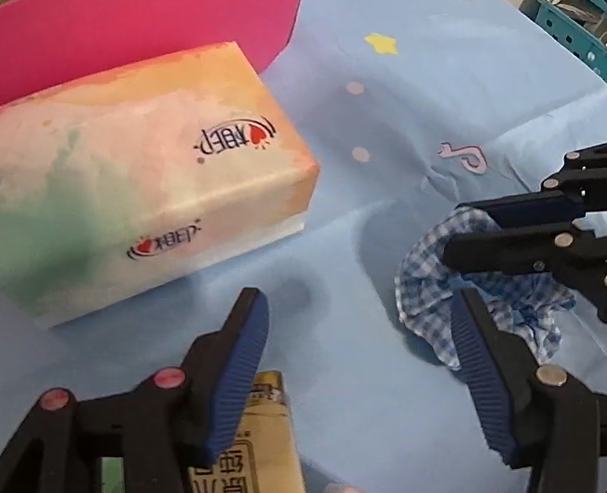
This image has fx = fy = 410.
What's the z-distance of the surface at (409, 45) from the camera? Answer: ~28.0 centimetres
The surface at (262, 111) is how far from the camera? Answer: ~15.0 centimetres
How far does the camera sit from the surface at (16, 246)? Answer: ~10.9 centimetres
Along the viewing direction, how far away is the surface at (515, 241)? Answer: ~14.1 centimetres
